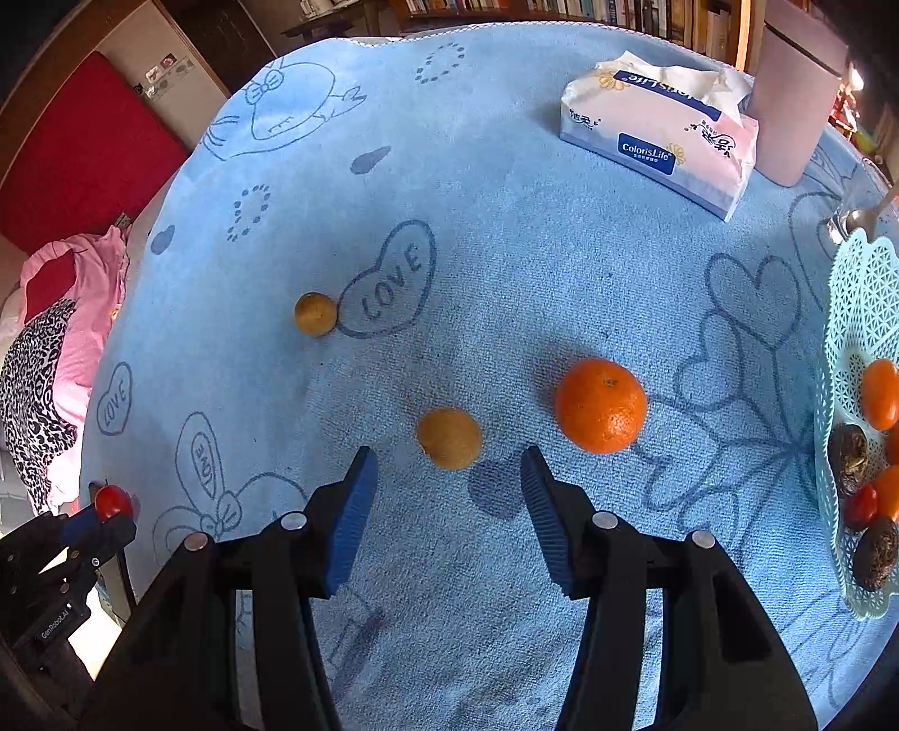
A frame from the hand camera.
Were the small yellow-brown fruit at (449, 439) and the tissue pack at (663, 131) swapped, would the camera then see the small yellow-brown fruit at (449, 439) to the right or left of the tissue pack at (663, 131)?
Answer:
Right
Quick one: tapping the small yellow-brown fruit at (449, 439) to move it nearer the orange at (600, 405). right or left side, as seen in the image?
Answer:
Left
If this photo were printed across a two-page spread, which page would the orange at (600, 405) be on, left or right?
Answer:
Right
